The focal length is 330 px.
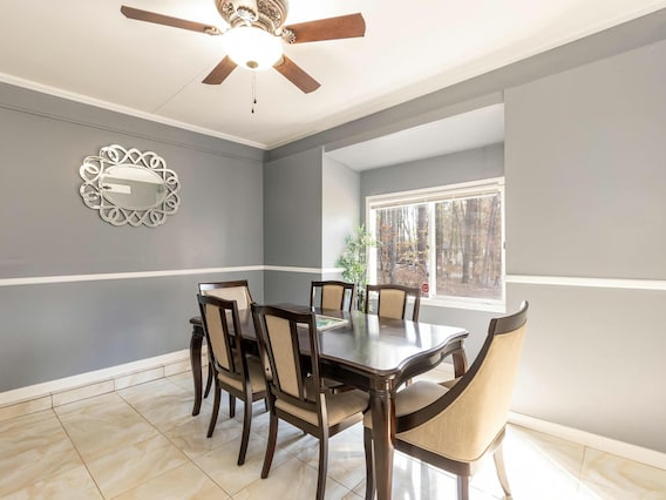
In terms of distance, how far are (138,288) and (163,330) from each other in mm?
540

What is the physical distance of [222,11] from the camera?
1733mm

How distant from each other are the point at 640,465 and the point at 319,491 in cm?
194

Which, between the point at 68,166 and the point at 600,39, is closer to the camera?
the point at 600,39

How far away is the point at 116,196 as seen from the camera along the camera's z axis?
3.25 meters

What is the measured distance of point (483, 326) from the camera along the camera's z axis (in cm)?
334

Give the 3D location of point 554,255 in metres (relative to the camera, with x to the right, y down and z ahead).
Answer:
(1.55, 0.04, 2.35)

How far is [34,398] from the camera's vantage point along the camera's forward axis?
2720mm

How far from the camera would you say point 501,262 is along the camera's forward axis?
333cm

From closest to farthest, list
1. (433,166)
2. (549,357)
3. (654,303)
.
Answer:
(654,303)
(549,357)
(433,166)

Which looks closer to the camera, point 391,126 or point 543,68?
point 543,68

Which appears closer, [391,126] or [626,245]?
[626,245]

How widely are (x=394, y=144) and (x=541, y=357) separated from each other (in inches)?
92.0

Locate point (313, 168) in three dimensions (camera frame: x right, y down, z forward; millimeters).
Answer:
(-240, -981, 3952)

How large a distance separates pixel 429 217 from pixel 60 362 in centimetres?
395

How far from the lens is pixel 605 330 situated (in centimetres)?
217

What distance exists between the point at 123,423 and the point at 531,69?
4.10m

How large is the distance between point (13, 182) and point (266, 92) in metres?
2.28

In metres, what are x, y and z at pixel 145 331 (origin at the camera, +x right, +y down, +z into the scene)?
(-1.99, 0.86, 3.44)

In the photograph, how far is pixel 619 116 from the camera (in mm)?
2105

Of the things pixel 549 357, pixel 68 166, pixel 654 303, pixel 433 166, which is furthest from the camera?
pixel 433 166

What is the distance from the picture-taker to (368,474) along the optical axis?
5.53 feet

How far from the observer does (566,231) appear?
2.30 metres
